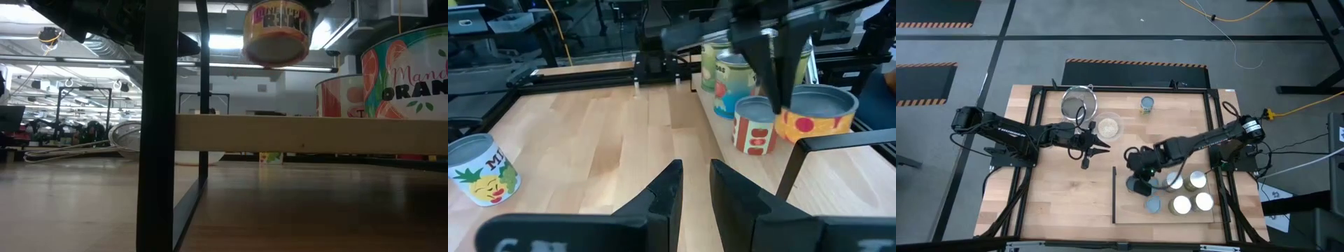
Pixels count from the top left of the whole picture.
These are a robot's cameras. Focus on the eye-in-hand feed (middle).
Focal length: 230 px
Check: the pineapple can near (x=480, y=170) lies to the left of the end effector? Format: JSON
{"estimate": true}

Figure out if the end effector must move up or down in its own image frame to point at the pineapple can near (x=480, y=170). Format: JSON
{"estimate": "down"}

